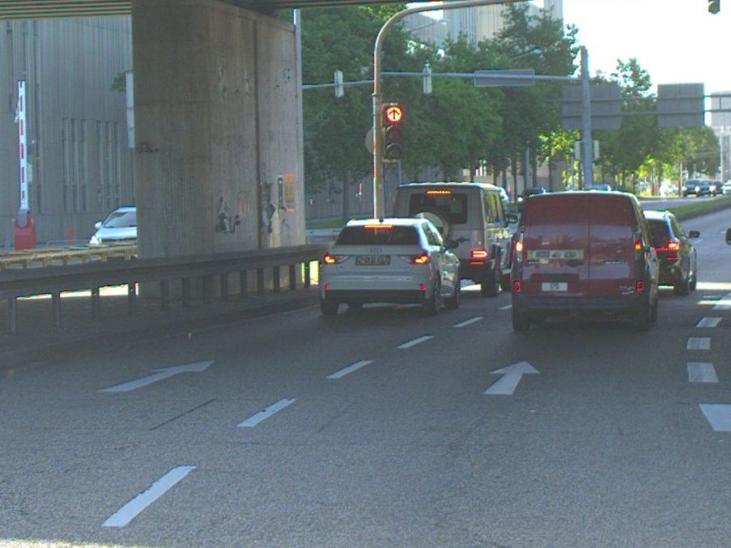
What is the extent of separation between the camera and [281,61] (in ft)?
156

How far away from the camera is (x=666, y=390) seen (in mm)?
21827

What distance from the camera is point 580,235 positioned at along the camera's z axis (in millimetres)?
35060

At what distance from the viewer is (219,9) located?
43.1 m

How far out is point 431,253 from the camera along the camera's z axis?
40.1 m

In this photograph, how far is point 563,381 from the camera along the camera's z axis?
73.2 feet

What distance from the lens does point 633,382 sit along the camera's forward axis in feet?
74.3

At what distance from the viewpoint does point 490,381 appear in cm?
2228

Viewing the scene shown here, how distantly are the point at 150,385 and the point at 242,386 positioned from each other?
720 millimetres

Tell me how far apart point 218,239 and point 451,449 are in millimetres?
27324

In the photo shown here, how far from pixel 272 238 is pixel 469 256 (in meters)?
2.99

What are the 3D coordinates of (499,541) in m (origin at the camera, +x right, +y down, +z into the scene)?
(0.59, 1.16, 12.09)

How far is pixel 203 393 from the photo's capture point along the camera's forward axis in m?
20.8

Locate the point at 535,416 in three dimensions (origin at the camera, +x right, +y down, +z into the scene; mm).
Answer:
(1145, 953, 18709)

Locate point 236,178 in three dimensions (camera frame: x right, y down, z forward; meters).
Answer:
(-2.02, -1.49, 43.60)
